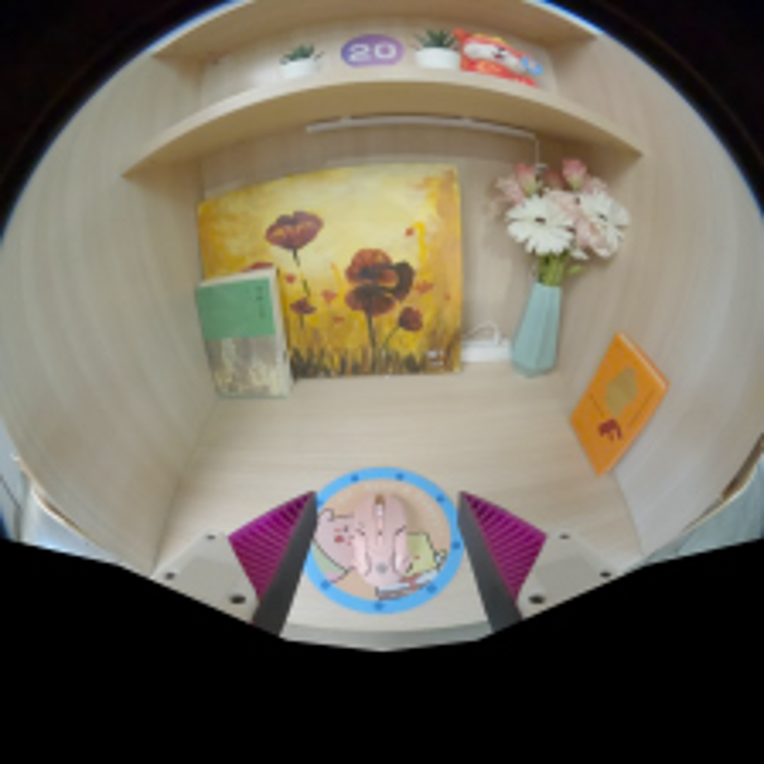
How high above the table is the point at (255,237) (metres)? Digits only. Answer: 0.294
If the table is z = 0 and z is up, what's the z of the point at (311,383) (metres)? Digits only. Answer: 0.000
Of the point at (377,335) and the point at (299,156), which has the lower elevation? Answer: point at (377,335)
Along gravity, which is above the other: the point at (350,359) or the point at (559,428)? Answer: point at (350,359)
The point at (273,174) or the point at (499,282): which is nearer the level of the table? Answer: point at (499,282)
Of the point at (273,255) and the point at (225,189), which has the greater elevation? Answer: point at (225,189)
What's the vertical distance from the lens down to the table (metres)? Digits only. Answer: 0.377
